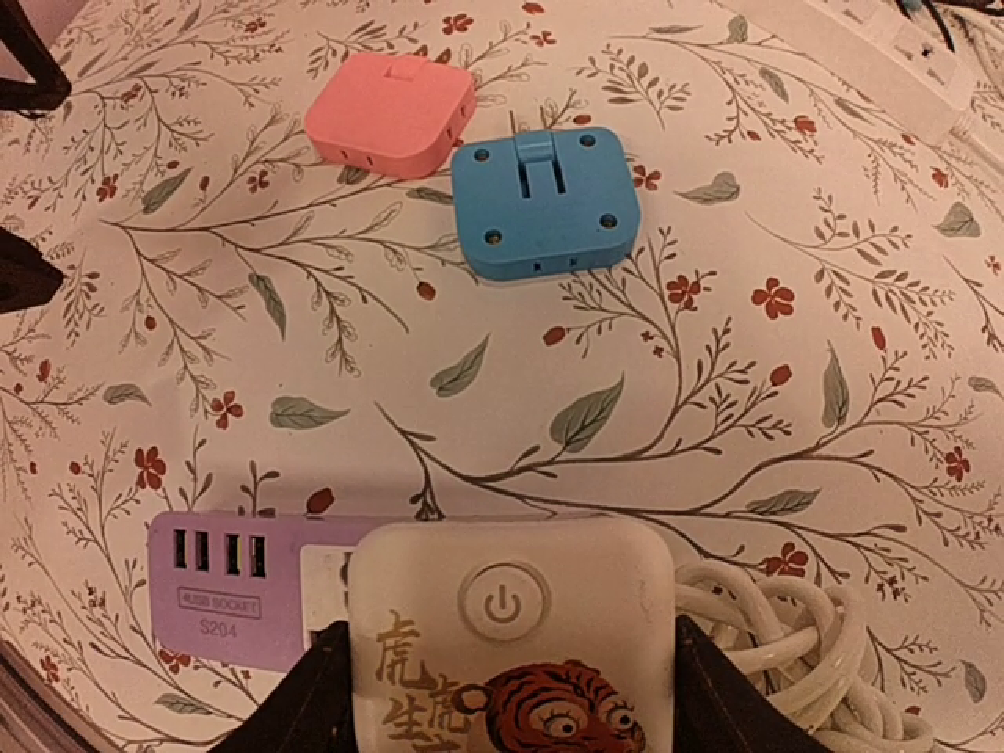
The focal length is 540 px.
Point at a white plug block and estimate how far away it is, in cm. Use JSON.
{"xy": [904, 69], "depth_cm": 17.2}
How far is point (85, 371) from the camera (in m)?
0.200
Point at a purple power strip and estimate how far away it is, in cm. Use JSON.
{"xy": [225, 571], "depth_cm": 14.4}
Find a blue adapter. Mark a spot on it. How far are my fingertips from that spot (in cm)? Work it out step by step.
Where the fingertips would meet: pixel (510, 649), depth ≈ 9.3 cm
Blue adapter: pixel (545, 203), depth ≈ 18.0 cm
Ahead = object depth - fingertip depth = 18.0 - 9.3 = 8.7 cm
Right of the fingertips ≈ 1.3 cm
Down from the fingertips ≈ -11.2 cm
Distance = √(ahead² + right² + down²) = √(8.7² + 1.3² + (-11.2)²) = 14.2 cm
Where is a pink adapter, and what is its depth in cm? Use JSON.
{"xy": [388, 116], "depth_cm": 19.6}
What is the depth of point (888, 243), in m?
0.183
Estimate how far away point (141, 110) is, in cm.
24.0
